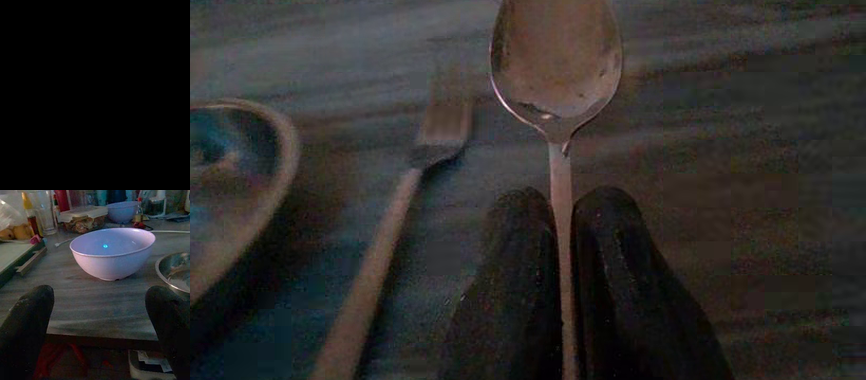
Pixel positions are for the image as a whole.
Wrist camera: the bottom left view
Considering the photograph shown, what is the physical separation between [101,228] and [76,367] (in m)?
0.71

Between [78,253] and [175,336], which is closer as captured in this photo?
[175,336]

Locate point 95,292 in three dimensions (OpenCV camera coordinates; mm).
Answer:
(0, 12, 249)

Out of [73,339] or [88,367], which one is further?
[88,367]

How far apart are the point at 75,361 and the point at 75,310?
0.75 metres

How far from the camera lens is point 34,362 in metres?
0.07

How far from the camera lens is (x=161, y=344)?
0.08 m

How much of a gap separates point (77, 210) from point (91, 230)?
78 mm

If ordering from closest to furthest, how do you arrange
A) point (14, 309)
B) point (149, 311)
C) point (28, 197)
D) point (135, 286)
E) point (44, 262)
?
1. point (14, 309)
2. point (149, 311)
3. point (135, 286)
4. point (44, 262)
5. point (28, 197)

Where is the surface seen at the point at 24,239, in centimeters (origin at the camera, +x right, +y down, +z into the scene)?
(-22.7, -14.7, 50.3)

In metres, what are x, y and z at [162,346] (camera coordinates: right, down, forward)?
(0.034, 0.031, 0.082)

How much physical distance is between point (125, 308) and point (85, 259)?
8.7 cm

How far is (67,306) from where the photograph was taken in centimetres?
23.0

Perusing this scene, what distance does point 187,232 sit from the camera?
42.5cm

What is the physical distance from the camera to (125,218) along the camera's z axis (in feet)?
1.85

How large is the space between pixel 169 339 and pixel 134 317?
12.5 cm

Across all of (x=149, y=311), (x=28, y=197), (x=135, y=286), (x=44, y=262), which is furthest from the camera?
(x=28, y=197)

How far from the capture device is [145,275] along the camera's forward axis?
0.27m

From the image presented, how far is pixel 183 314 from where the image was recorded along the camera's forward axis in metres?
0.07

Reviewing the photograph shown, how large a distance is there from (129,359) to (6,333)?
2.293 feet

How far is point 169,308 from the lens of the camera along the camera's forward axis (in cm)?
7.2

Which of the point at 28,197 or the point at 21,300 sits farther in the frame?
the point at 28,197

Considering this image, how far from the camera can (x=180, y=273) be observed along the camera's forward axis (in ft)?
0.81
